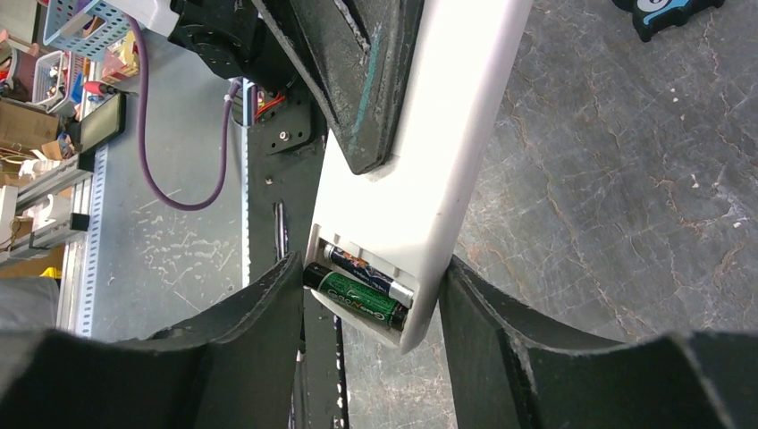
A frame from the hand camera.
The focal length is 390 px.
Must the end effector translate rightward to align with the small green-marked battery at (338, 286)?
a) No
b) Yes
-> a
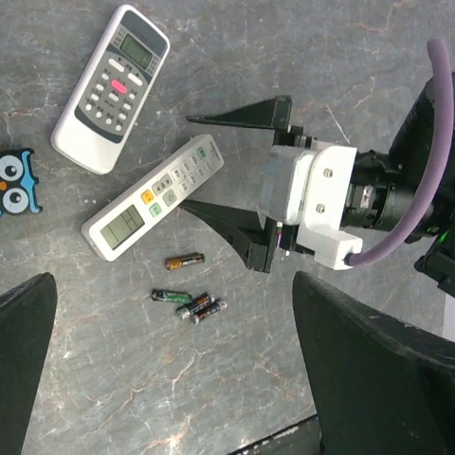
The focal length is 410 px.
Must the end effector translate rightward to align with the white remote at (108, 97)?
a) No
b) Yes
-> a
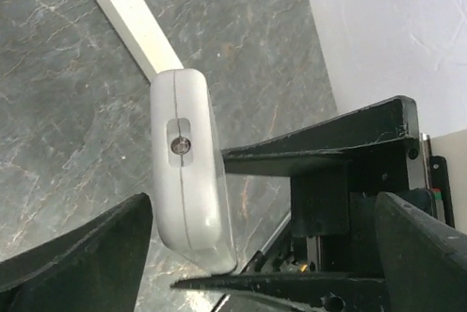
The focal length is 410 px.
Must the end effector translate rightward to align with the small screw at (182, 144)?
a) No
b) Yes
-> a
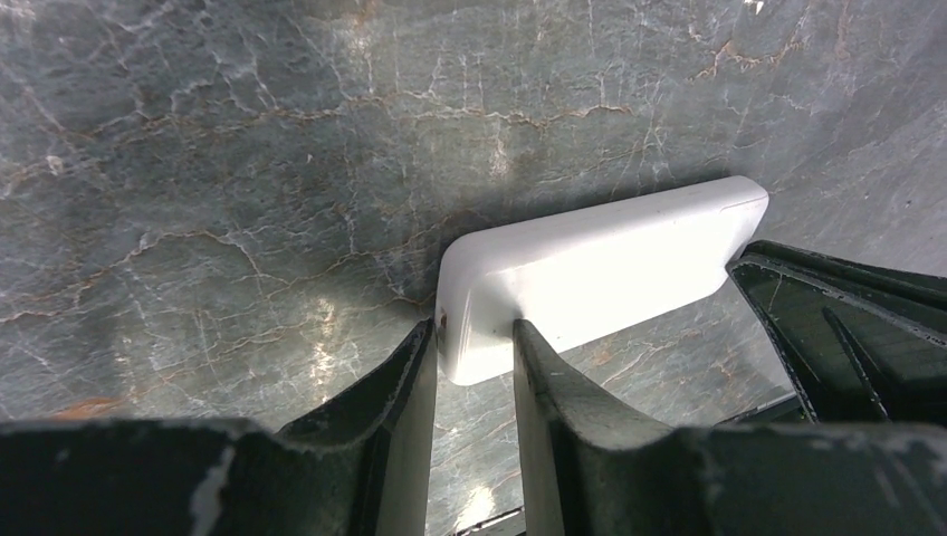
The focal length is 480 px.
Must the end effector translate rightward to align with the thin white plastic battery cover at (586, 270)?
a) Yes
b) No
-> a
